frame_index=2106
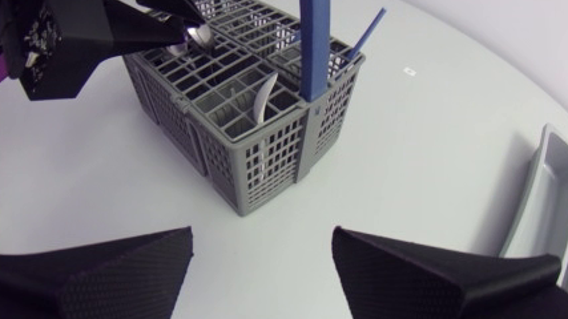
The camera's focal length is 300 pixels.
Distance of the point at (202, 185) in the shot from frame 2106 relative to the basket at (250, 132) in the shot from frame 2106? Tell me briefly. About 12.8 centimetres, straight-line.
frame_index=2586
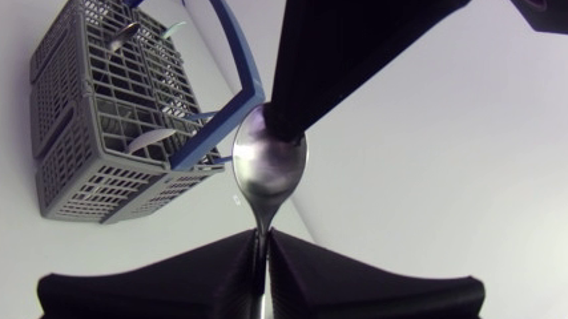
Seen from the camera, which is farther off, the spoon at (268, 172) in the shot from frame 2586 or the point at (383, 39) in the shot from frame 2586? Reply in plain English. The spoon at (268, 172) in the shot from frame 2586, I'd say.
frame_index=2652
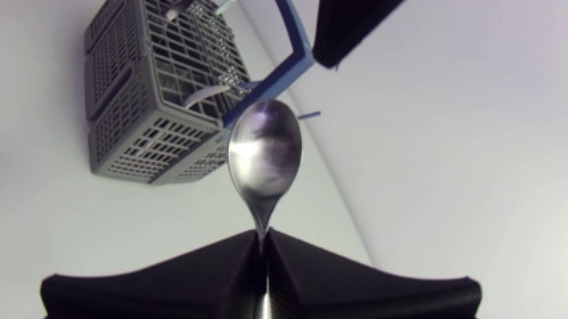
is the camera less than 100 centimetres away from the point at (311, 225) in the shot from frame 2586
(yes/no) yes
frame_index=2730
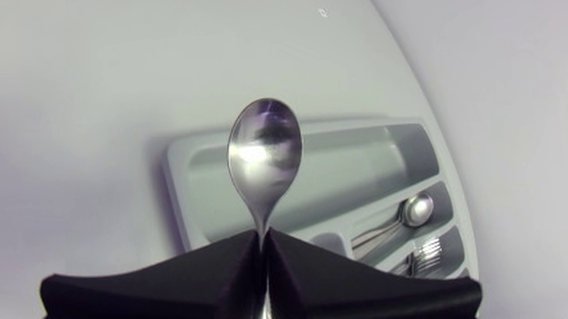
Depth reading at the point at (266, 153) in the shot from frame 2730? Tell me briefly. Estimated at 10.6 centimetres.
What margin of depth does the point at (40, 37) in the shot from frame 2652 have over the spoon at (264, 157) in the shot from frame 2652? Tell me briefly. 13.2 centimetres.
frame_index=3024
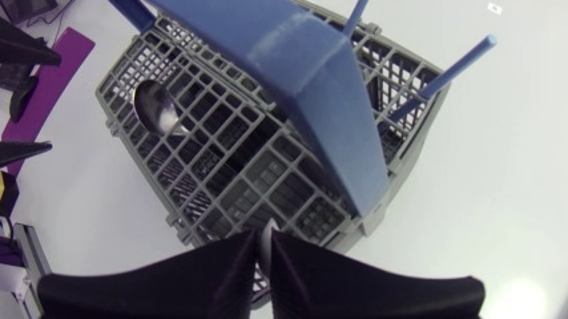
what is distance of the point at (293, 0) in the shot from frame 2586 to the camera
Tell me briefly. 7.9 centimetres, roughly.
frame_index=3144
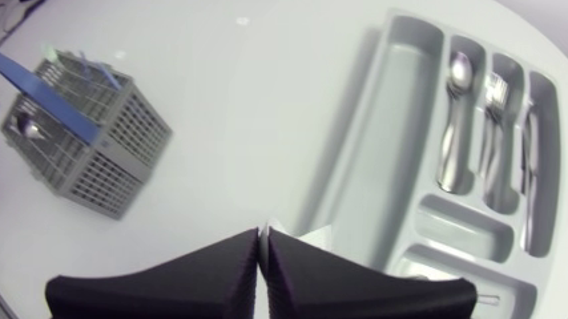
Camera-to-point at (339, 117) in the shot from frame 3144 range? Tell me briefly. Approximately 37.1 centimetres.
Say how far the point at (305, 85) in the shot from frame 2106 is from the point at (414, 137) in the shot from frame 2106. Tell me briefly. Roughly 21.2 centimetres.
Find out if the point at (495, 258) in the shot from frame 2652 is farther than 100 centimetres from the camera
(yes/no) no
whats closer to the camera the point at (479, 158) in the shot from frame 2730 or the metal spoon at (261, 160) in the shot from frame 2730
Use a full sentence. The nearer one is the metal spoon at (261, 160) in the shot from frame 2730.
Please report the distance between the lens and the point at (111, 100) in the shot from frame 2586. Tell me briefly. About 19.4 centimetres from the camera.
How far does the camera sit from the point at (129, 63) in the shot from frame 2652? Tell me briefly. That's 22.0 centimetres.
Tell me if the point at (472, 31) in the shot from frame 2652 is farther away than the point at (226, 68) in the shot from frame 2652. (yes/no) yes
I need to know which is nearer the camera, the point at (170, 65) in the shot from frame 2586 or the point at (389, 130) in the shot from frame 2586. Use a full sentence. I'd say the point at (170, 65) in the shot from frame 2586.
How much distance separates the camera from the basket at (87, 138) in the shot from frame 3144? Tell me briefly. The depth is 24.9 centimetres.
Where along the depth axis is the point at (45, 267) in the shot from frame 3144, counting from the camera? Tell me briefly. About 32.7 centimetres from the camera.
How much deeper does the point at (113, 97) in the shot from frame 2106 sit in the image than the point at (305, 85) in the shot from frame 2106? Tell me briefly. Something like 16.7 centimetres.
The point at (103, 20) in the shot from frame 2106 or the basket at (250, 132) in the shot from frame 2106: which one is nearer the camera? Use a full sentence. I'd say the point at (103, 20) in the shot from frame 2106.
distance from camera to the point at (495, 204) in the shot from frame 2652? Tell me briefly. It's about 61.1 centimetres away.
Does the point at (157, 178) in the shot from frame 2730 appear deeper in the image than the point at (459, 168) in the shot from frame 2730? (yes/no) no
